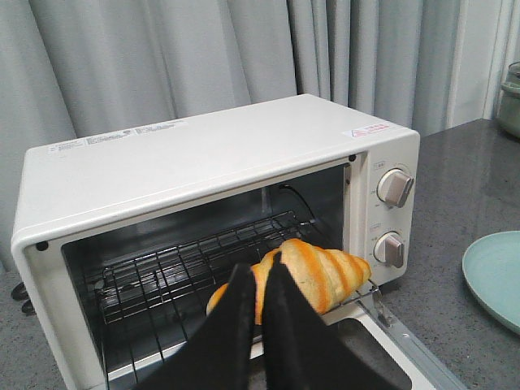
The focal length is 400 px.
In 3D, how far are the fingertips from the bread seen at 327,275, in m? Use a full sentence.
The Euclidean distance from the gripper fingertips to the bread seen at 327,275 is 0.237 metres.
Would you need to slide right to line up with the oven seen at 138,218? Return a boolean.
False
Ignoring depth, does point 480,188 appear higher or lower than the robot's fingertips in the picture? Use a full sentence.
Point 480,188 is higher in the picture.
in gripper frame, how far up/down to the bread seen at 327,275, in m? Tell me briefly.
Move the gripper 0.125 metres down.
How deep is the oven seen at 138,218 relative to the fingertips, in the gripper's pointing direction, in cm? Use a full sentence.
The forward distance from the fingertips along the tool axis to the oven seen at 138,218 is 17.2 centimetres.
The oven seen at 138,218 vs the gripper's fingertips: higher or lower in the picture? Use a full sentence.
In the picture, the oven seen at 138,218 appears higher than the gripper's fingertips.
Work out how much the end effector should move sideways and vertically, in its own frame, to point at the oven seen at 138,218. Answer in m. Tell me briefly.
You'd move 0.087 metres left and 0.060 metres down.
